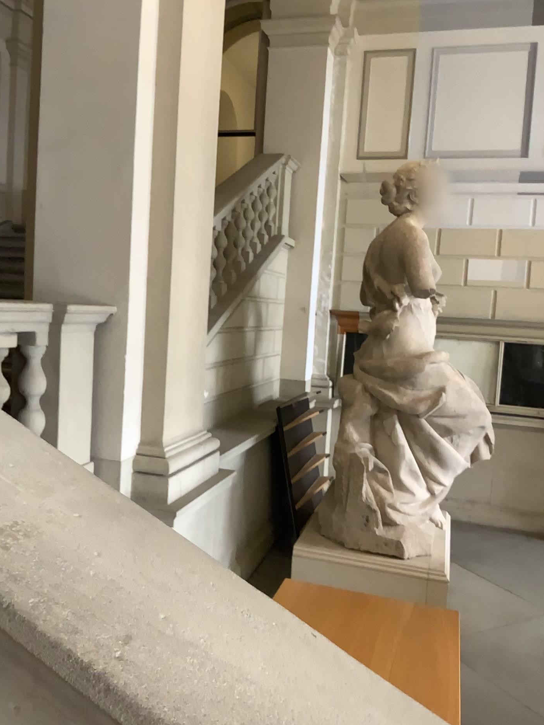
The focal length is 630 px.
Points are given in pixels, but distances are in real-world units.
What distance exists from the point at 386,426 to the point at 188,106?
2804mm

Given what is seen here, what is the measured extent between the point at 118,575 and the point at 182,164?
10.1ft

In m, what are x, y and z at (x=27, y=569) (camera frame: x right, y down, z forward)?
(-0.25, 0.21, 0.64)

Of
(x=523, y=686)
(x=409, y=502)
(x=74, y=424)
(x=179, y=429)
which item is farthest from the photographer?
(x=409, y=502)

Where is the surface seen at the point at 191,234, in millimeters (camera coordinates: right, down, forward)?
(-463, -733, 3572)

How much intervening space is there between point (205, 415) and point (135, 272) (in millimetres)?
1155

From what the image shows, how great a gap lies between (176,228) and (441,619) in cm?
238

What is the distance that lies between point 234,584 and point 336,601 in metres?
2.16

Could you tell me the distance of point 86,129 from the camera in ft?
10.4

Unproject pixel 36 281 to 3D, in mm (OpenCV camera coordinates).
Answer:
(-1245, -430, 3303)

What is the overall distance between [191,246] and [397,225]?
6.69 feet

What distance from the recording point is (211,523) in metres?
3.83

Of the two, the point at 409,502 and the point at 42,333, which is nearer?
the point at 42,333

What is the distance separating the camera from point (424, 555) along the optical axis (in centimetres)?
487

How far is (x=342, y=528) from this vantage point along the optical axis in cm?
489

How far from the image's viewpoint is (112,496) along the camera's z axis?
0.83 metres

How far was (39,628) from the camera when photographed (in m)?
0.59

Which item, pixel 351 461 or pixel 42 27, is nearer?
pixel 42 27

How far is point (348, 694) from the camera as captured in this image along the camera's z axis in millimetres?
706

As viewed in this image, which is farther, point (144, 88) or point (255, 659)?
point (144, 88)

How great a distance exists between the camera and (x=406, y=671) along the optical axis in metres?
2.28

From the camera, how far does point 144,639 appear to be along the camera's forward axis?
0.63 m

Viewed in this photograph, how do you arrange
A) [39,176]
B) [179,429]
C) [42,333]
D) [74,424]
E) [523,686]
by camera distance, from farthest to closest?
[523,686], [179,429], [39,176], [74,424], [42,333]
